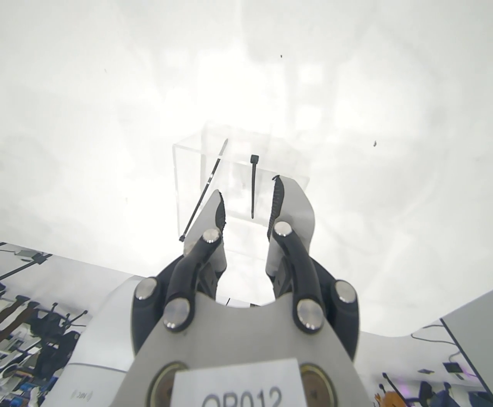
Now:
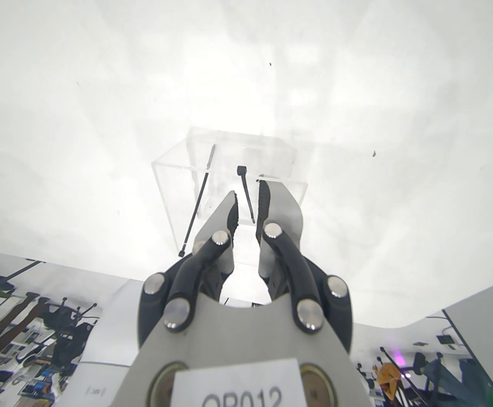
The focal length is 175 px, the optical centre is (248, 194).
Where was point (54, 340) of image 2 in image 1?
[38, 349]
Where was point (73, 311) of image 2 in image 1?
[62, 318]
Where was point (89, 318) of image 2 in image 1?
[78, 326]
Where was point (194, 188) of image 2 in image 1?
[201, 181]
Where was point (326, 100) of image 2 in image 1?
[328, 100]
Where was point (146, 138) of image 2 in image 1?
[164, 130]
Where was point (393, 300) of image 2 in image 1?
[393, 305]
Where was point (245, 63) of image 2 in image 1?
[259, 66]
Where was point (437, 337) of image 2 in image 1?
[444, 364]
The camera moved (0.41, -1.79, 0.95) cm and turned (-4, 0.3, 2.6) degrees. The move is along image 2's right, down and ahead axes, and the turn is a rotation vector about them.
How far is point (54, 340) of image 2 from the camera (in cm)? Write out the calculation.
Match in image 1: (38, 349)
Lens distortion: too large to triangulate
Estimated depth ≈ 282.6 cm
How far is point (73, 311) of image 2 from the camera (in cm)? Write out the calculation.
Match in image 1: (62, 318)
Lens distortion: too large to triangulate
Estimated depth ≈ 305.3 cm
